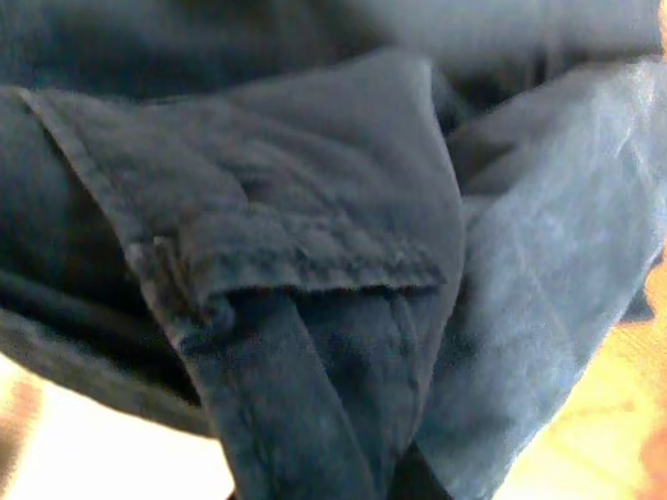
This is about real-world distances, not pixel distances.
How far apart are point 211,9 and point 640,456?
483 mm

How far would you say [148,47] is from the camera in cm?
20.5

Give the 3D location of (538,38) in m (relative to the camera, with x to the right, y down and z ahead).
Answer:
(0.129, -0.133, 0.306)

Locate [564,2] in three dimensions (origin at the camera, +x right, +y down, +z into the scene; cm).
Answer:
(14.9, -16.0, 31.2)

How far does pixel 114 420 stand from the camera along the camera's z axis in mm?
219

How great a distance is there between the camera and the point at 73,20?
0.191m

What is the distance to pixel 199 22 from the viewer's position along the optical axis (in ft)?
0.700

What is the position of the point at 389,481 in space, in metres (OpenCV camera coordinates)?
(0.007, 0.029, 0.062)

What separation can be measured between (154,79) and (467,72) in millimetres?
175

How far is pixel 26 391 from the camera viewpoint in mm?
201

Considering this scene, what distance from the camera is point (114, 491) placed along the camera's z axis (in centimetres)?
22.3

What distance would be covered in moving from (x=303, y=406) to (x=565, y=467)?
0.383m

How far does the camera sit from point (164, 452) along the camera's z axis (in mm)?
230

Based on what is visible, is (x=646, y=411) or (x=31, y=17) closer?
(x=31, y=17)

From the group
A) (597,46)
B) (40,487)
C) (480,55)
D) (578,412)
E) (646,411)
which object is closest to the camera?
(40,487)

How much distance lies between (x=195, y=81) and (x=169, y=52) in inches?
0.60

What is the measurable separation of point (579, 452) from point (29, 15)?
0.445m

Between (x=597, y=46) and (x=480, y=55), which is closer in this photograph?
(x=480, y=55)

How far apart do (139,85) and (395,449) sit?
0.189 metres

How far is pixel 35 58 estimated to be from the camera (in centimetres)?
18.8

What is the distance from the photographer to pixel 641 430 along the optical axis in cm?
42.6

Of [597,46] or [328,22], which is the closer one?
[328,22]

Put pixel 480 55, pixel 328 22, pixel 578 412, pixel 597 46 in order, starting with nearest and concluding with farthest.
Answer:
pixel 328 22
pixel 480 55
pixel 597 46
pixel 578 412
